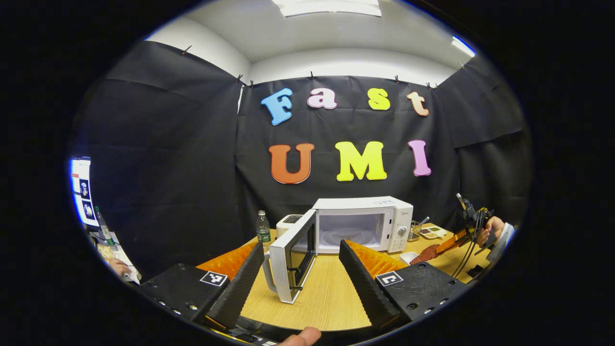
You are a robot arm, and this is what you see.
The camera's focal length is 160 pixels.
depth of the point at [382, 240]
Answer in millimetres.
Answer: 479 millimetres.
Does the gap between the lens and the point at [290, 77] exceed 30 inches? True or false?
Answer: True.
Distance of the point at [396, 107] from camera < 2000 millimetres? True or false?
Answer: True.
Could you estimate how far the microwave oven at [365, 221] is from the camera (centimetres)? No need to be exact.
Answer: 59 centimetres.
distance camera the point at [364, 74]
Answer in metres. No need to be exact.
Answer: 0.96 metres.
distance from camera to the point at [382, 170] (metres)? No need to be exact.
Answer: 0.90 metres.
